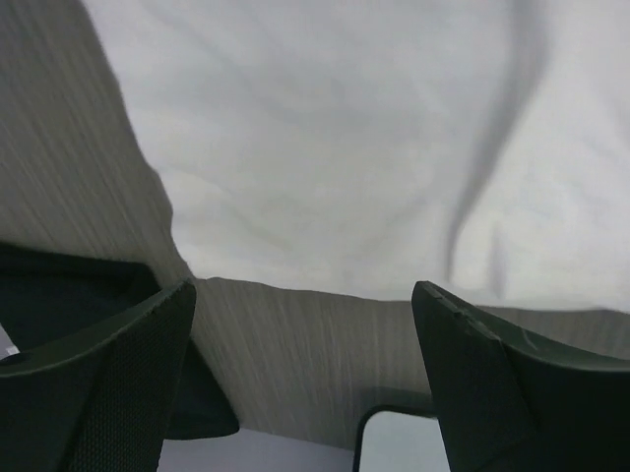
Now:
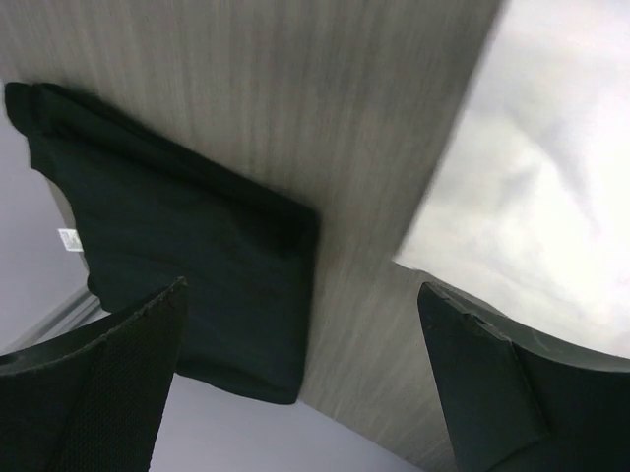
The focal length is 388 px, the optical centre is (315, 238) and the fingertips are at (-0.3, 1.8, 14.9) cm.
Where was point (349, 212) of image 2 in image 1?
[159, 256]
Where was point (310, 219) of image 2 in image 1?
[139, 270]
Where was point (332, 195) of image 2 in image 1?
[143, 250]
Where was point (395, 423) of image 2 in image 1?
[308, 414]
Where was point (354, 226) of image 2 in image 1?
[168, 264]
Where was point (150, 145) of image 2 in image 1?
[30, 259]
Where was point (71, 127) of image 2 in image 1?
out of view
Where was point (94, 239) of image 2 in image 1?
[25, 342]
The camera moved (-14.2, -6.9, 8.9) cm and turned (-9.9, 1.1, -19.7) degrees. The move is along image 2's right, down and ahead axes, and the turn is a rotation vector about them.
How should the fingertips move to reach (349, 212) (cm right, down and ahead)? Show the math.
Match in image 1: (159, 256)
Lens distortion: small
Corrected for the turn = (159, 256) rotated by (9.9, -1.1, 19.7) degrees = (162, 133)
Disparity in x = 162 − 349 = -187 px
Pixels from centre = 162 − 315 = -153 px
Depth = (focal length × move right − pixels from centre × move ahead) ÷ disparity = (388 × (-14.2) − (-153) × 8.9) ÷ (-187) = (-5509.6 − (-1361.7)) ÷ (-187) = -4147.9 ÷ (-187) = 22.2 cm
Right of the camera = (x − centre x) × depth ÷ focal length = (349 − 315) × 22.2 ÷ 388 = 1.9 cm
Down from the camera = (y − centre y) × depth ÷ focal length = (212 − 238) × 22.2 ÷ 388 = -1.5 cm
Offset = (right, down, depth) − fingertips = (1.9, -1.5, 22.2) − (-0.3, 1.8, 14.9) = (2.2, -3.3, 7.3) cm
Would the fingertips close on that exact spot? no
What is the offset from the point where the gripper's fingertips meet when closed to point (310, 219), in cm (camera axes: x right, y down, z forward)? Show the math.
Match in image 1: (139, 270)
Lens distortion: small
Corrected for the turn = (139, 270) rotated by (9.9, -1.1, 19.7) degrees = (139, 140)
Disparity in x = 139 − 310 = -171 px
Pixels from centre = 139 − 315 = -176 px
Depth = (focal length × move right − pixels from centre × move ahead) ÷ disparity = (388 × (-14.2) − (-176) × 8.9) ÷ (-171) = (-5509.6 − (-1566.4)) ÷ (-171) = -3943.2 ÷ (-171) = 23.1 cm
Right of the camera = (x − centre x) × depth ÷ focal length = (310 − 315) × 23.1 ÷ 388 = -0.3 cm
Down from the camera = (y − centre y) × depth ÷ focal length = (219 − 238) × 23.1 ÷ 388 = -1.1 cm
Offset = (right, down, depth) − fingertips = (-0.3, -1.1, 23.1) − (-0.3, 1.8, 14.9) = (0.0, -2.9, 8.2) cm
Would the fingertips close on that exact spot? no
